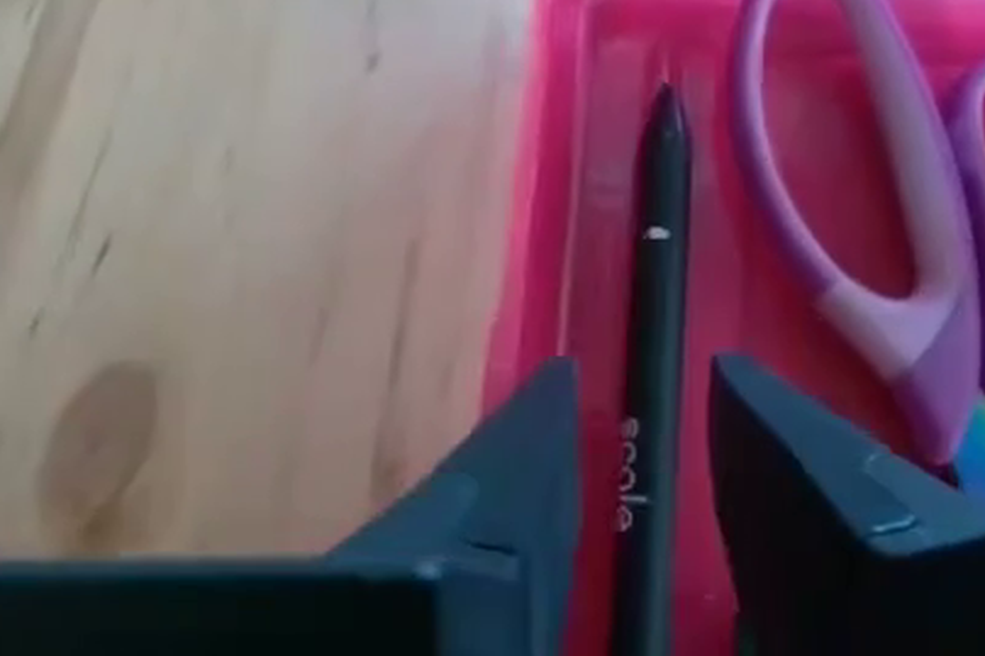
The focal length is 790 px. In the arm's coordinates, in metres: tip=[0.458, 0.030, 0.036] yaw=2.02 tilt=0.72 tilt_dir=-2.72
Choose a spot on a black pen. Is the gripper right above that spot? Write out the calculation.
Black pen: at (654, 337)
Where the gripper would land: (623, 416)
Error right in the image ≈ 0.005 m
Error up in the image ≈ 0.013 m
Image right, in the arm's axes = (cos(yaw), sin(yaw)) = (cos(2.02), sin(2.02)) = (-0.434, 0.901)
Image up, in the arm's axes = (-sin(yaw), cos(yaw)) = (-0.901, -0.434)
Move = error right * image right + error up * image up = 0.005 * (-0.434, 0.901) + 0.013 * (-0.901, -0.434) = (-0.014, -0.001) m
Target = tip + move = (0.458, 0.030) + (-0.014, -0.001) = (0.444, 0.029) m
Distance to move = sqrt((-0.014)^2 + (-0.001)^2) = 0.014 m
Lined up (within 0.02 m)? 0.014 < 0.02, so yes
